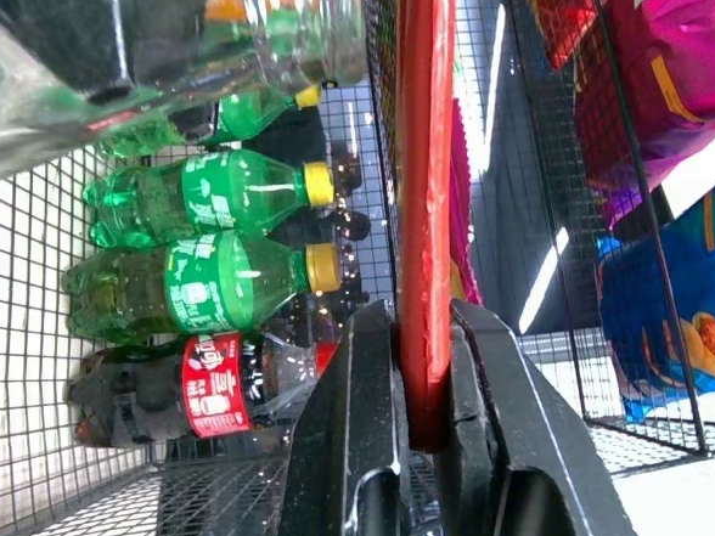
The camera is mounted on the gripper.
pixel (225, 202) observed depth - 31.1 centimeters
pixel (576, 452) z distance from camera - 6.1 centimeters
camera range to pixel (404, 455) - 6.1 centimeters
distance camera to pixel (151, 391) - 27.5 centimeters
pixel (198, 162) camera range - 31.6 centimeters
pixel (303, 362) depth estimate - 29.8 centimeters
